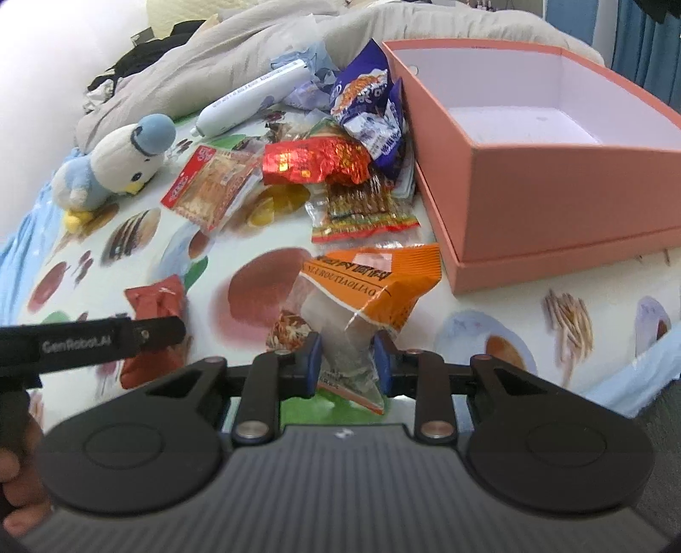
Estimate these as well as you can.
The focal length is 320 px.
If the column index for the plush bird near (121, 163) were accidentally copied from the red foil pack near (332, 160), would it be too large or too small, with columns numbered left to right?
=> too large
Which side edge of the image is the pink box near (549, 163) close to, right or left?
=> right
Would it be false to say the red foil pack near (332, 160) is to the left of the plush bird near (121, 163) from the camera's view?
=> yes
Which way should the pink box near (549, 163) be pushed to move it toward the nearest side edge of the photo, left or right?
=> right
